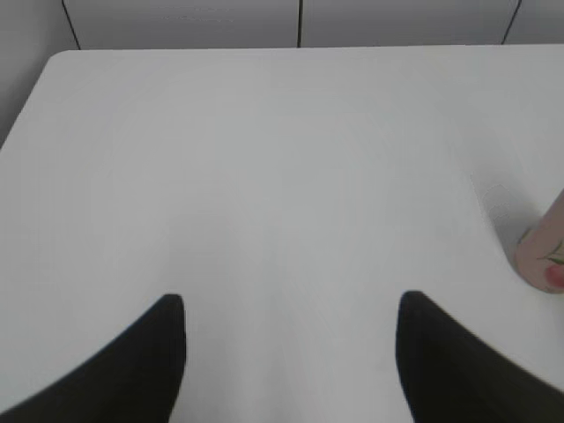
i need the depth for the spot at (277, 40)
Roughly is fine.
77 cm
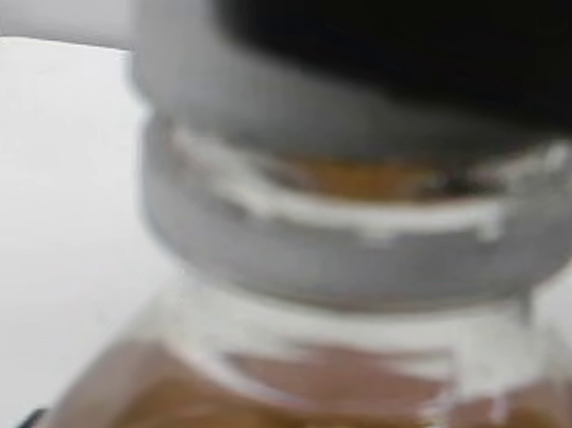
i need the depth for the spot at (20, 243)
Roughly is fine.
44 cm
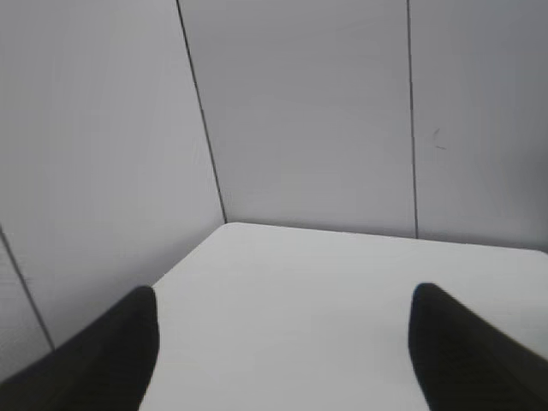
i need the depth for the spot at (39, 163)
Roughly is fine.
55 cm
